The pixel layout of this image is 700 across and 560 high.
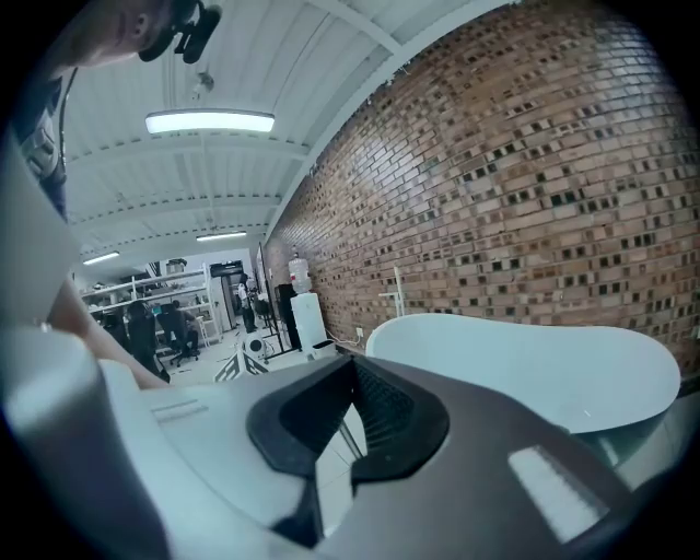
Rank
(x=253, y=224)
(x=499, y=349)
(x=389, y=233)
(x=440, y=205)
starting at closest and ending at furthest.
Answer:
(x=499, y=349) < (x=440, y=205) < (x=389, y=233) < (x=253, y=224)

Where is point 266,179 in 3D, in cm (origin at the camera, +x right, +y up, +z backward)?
(-152.9, 173.5, -249.1)

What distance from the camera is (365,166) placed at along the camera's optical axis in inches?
47.64

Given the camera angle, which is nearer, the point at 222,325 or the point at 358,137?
the point at 358,137

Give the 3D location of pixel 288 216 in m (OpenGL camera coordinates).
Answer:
(-1.157, 1.110, -2.762)

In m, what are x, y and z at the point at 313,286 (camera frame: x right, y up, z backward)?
(-0.570, -0.119, -2.358)

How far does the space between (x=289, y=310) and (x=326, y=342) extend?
815mm

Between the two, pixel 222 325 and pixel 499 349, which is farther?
pixel 222 325

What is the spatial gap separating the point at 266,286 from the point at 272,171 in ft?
6.229

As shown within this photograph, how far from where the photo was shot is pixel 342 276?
5.684ft

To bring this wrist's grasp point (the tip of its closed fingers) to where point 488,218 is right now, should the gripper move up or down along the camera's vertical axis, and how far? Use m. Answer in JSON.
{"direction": "up", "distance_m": 0.350}

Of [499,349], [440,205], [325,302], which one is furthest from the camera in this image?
[325,302]

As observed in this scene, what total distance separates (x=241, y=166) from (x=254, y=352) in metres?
2.801

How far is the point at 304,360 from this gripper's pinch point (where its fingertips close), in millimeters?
2239

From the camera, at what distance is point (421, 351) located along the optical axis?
815mm

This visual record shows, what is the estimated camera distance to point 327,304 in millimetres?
2122

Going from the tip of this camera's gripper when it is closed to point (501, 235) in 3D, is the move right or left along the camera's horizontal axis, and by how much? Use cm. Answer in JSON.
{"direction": "right", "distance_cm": 72.7}

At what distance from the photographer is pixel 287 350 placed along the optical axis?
2204 millimetres

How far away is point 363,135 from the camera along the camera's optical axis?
1.148m

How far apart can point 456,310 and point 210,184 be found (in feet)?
11.733

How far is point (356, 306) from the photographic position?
1646mm

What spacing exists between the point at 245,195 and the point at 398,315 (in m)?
3.483

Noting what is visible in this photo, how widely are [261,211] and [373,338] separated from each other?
4142mm

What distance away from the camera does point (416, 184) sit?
3.044 ft

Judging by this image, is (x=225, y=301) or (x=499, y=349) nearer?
(x=499, y=349)

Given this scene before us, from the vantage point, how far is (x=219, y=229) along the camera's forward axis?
3604 mm

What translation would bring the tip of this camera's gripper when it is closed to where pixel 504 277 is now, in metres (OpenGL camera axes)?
(0.759, 0.056, -0.544)
